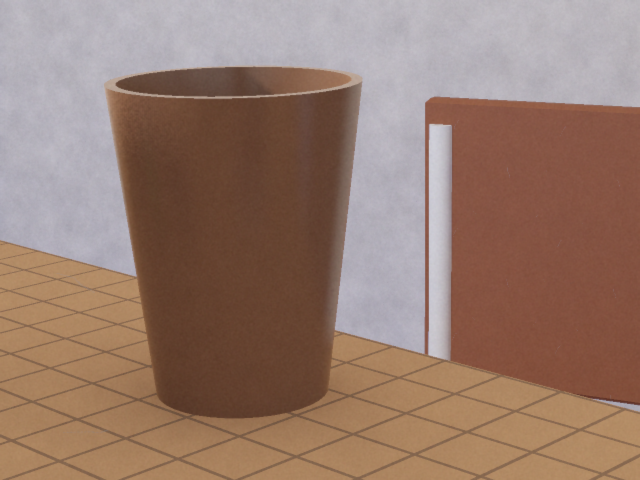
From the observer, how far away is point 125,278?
0.53 metres

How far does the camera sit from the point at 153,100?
1.183ft

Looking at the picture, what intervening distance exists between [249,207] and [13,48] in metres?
2.56

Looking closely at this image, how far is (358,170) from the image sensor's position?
254.4 cm

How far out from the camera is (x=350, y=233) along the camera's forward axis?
257.8 cm

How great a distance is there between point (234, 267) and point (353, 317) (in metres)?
2.25

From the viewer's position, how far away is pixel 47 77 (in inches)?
110.51

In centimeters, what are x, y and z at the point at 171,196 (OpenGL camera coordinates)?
(-3.8, 1.1, -36.8)

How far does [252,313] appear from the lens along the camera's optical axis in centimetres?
37.5

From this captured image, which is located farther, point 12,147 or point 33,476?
point 12,147

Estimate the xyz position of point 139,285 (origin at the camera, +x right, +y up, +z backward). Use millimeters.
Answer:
(-49, -12, -393)

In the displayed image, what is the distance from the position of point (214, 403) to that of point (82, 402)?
0.04 meters

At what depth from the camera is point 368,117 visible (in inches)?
98.94

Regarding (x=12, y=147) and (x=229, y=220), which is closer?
(x=229, y=220)

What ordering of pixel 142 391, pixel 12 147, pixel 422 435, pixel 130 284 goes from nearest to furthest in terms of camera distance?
pixel 422 435
pixel 142 391
pixel 130 284
pixel 12 147

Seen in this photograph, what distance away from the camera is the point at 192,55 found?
8.686 feet

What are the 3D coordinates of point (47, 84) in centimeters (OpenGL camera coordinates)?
(-52.8, 30.1, -281.1)

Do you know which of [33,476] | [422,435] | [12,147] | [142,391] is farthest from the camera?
[12,147]

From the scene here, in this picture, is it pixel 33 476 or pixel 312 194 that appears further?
pixel 312 194

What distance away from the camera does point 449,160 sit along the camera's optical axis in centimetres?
168.6

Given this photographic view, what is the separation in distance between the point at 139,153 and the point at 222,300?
43mm

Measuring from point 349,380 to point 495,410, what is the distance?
0.05 m

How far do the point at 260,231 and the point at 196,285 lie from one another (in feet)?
0.07
